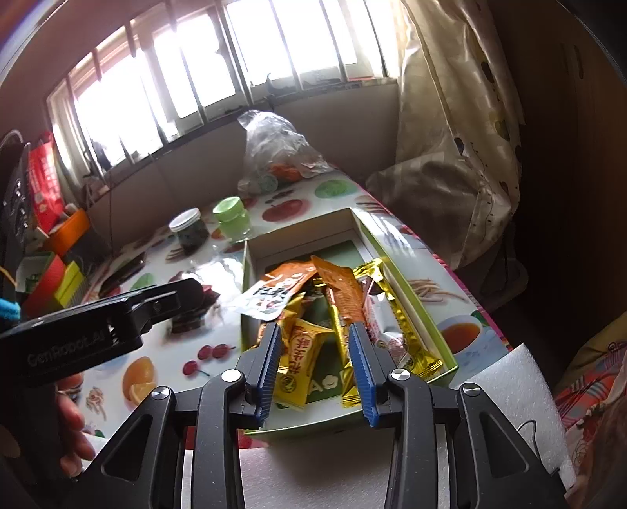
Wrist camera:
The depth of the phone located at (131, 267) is 0.447 meters.
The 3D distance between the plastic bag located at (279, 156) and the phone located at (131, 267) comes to 0.428 meters.
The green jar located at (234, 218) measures 0.054 meters across.
